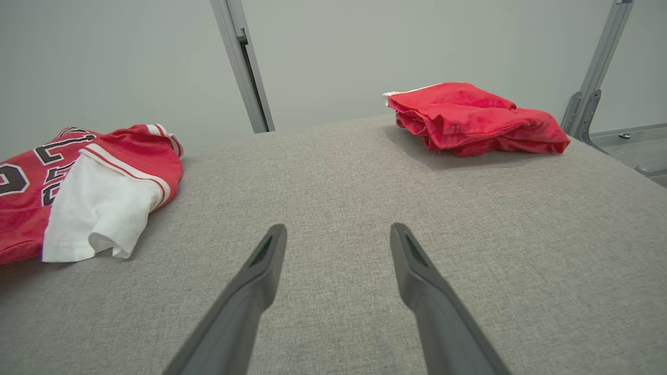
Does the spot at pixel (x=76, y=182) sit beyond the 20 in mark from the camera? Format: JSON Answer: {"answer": false}
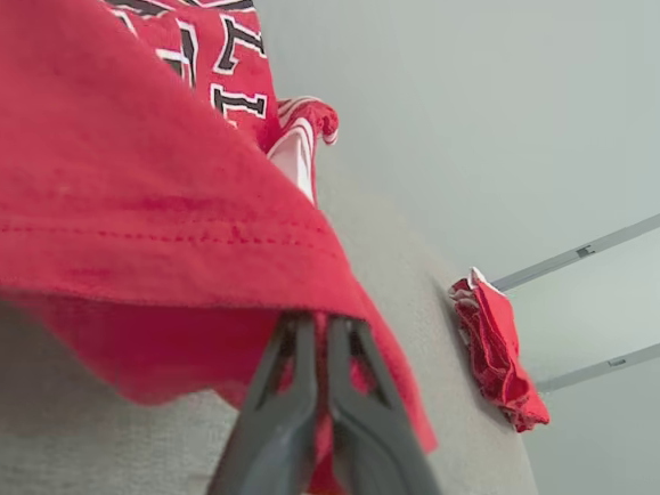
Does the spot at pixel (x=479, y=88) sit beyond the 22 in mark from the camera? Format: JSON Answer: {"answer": true}
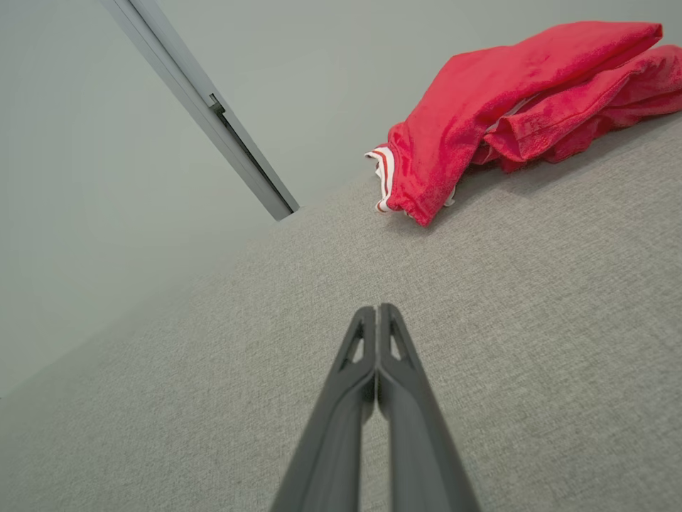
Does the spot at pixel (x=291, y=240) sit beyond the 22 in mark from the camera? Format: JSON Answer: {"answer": false}
